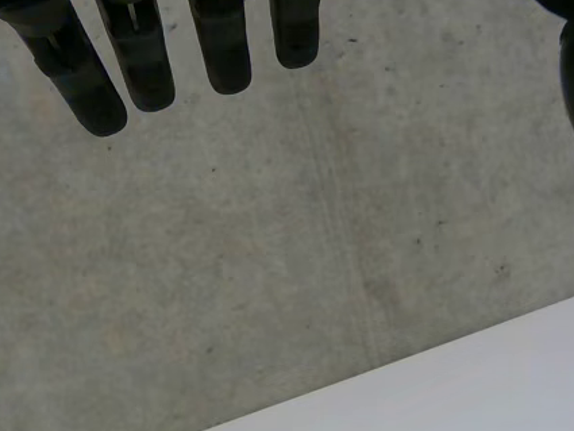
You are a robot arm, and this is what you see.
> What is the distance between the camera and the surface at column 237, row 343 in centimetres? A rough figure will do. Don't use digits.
Sixty-eight centimetres
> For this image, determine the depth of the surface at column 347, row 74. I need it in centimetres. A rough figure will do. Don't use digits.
Sixty-eight centimetres
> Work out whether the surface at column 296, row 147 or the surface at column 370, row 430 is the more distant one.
The surface at column 296, row 147
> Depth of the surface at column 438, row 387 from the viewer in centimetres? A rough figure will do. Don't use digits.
Sixty-two centimetres
